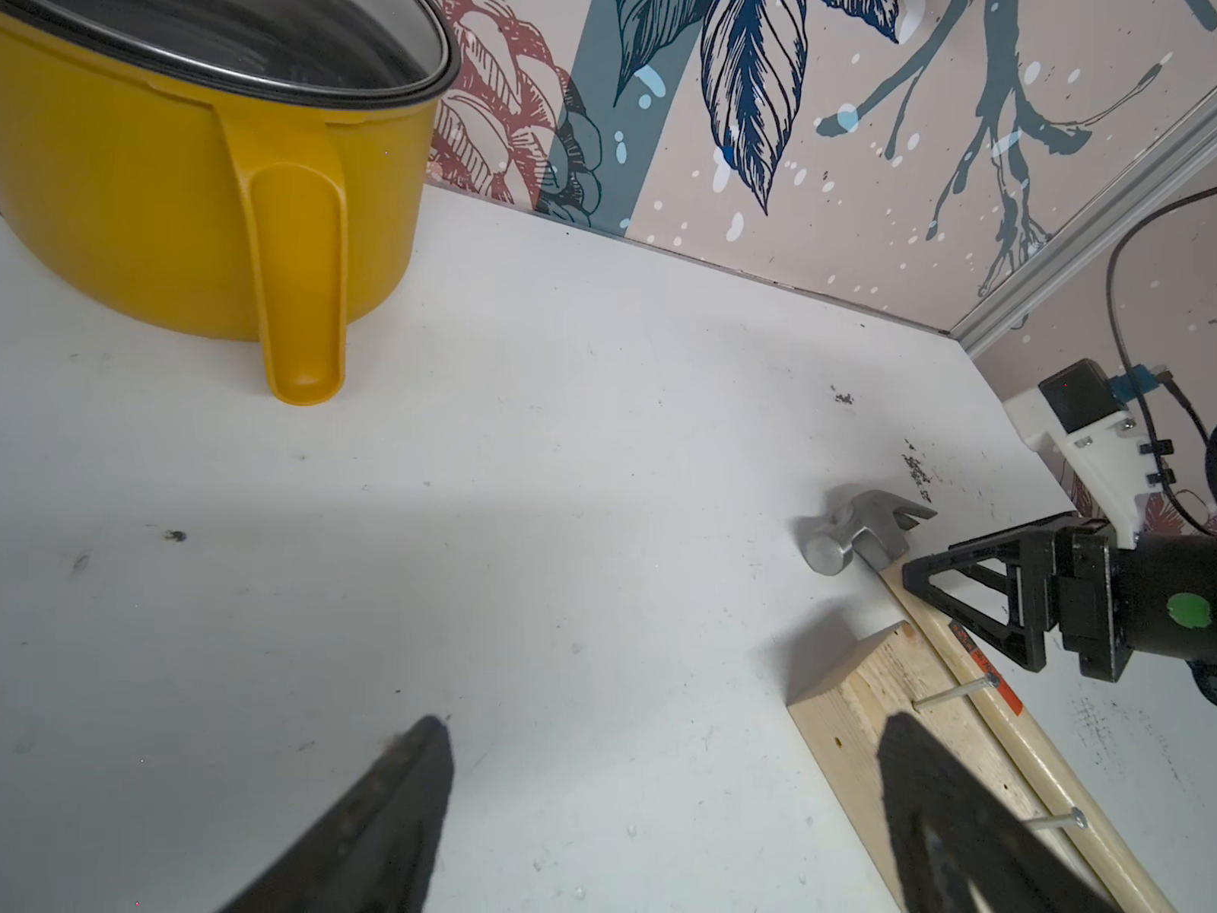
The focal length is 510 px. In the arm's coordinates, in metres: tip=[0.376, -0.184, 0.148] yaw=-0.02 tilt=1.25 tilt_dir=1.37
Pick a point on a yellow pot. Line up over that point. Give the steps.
Yellow pot: at (217, 195)
Going straight down, the gripper lands at: (486, 838)
Error right in the picture ≈ -0.148 m
Error up in the picture ≈ 0.152 m
Picture right, in the arm's axes = (cos(yaw), sin(yaw)) = (cos(-0.02), sin(-0.02)) = (1.000, -0.020)
Picture up, in the arm's axes = (-sin(yaw), cos(yaw)) = (0.020, 1.000)
Move = error right × picture right + error up × picture up = -0.148 × (1.000, -0.020) + 0.152 × (0.020, 1.000) = (-0.145, 0.155) m
New position = tip + move = (0.376, -0.184) + (-0.145, 0.155) = (0.231, -0.029) m
Distance to move = √((-0.145)² + 0.155²) = 0.212 m
Lined up before the move (within 0.02 m)? 0.212 ≥ 0.02, so no
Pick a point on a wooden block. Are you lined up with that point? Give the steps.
Wooden block: at (891, 670)
Going straight down, the gripper lands at: (486, 838)
Error right in the picture ≈ 0.179 m
Error up in the picture ≈ 0.070 m
Picture right, in the arm's axes = (cos(yaw), sin(yaw)) = (cos(-0.02), sin(-0.02)) = (1.000, -0.020)
Picture up, in the arm's axes = (-sin(yaw), cos(yaw)) = (0.020, 1.000)
Move = error right × picture right + error up × picture up = 0.179 × (1.000, -0.020) + 0.070 × (0.020, 1.000) = (0.180, 0.066) m
New position = tip + move = (0.376, -0.184) + (0.180, 0.066) = (0.556, -0.118) m
Distance to move = √(0.180² + 0.066²) = 0.192 m
Lined up (within 0.02 m)? 0.192 ≥ 0.02, so no
